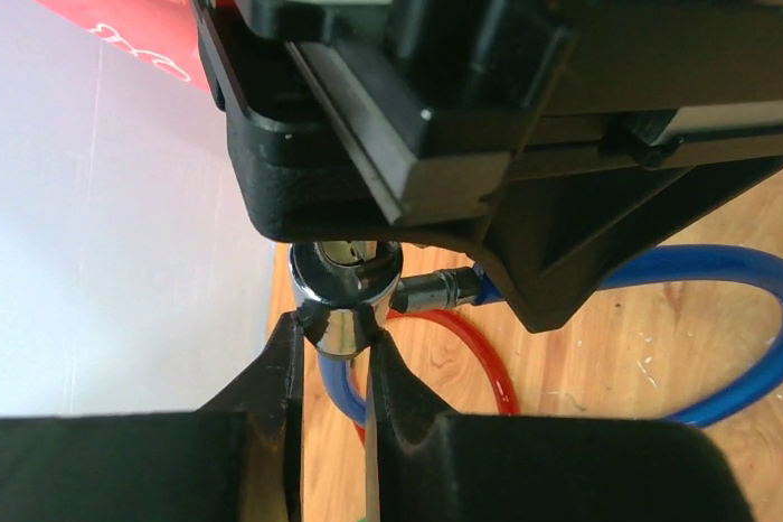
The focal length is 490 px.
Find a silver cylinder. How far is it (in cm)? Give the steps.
Position in the image: (341, 290)
Edges: (296, 301), (390, 300)
Span in pixels = √((390 − 296)² + (301 − 300)²) = 94 px
True span ≈ 2.1 cm
Depth = focal length × true span ÷ span in pixels = 490 × 2.1 ÷ 94 = 10.9 cm
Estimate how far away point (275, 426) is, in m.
0.072
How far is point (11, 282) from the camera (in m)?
0.523
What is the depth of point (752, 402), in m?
0.221
